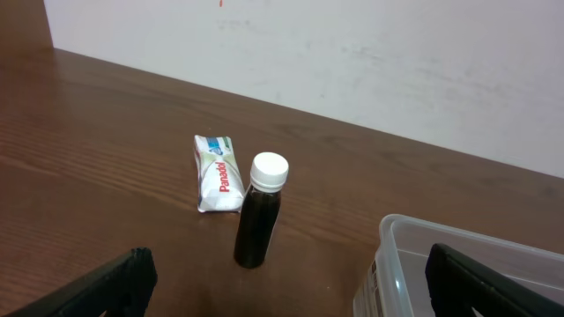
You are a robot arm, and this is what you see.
Operator: Sideways distance, fingertips to the container at (392,295)? No need to be exact.
Robot: Right 62 mm.
Operator: Determine whether the white cap is positioned to the right of the gripper in the frame. Yes or no?
Robot: No.
Operator: In the wrist cam, what up/down offset separates the end effector's pointing axis from the container at (392,295)? No need to be exact.
Robot: Down 67 mm.
Operator: So how far away from us is the white cap in this picture? No need to be exact.
Robot: ~222 mm.
